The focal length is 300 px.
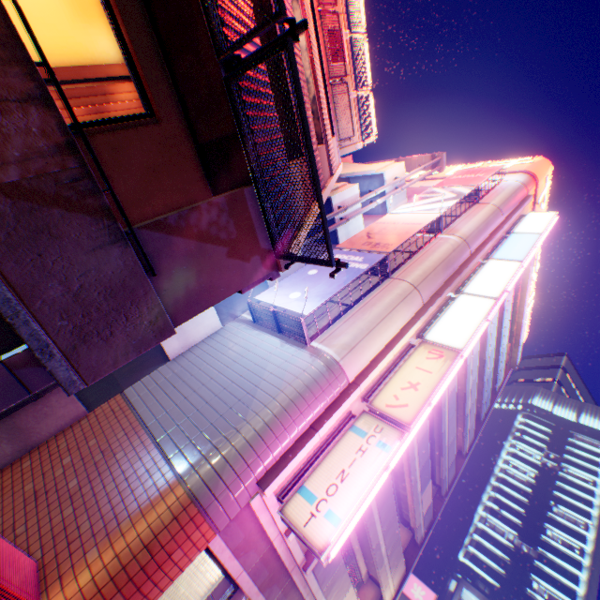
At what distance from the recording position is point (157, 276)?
360cm

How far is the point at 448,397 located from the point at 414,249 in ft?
24.7

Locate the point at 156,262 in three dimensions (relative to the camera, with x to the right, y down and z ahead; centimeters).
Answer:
(-171, -45, 356)

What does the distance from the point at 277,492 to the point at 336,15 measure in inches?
678

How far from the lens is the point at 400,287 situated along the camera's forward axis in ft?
35.0

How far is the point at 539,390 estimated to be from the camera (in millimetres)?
64500

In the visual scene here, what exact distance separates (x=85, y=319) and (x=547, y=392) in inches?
3309

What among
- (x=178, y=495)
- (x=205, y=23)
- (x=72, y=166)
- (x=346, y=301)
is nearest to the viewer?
(x=72, y=166)

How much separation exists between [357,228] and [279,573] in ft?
45.2

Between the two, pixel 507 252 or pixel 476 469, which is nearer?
pixel 507 252

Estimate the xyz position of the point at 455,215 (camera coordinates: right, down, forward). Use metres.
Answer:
(7.58, -4.15, 14.66)

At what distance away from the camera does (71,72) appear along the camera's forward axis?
153 inches

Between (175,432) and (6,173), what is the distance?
6.33m

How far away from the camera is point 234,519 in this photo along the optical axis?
644 cm

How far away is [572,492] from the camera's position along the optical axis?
4791 centimetres

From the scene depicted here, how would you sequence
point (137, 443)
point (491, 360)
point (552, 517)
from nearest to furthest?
point (137, 443), point (491, 360), point (552, 517)

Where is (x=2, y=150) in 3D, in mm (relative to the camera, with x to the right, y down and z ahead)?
(-2432, -1222, 2451)

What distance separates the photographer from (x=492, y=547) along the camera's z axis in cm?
4444

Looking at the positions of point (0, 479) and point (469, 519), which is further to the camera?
point (469, 519)

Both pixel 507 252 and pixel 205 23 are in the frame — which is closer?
pixel 205 23

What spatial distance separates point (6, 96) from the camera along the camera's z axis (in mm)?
2408

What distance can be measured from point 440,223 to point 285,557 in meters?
13.6

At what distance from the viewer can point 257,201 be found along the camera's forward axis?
4.36m
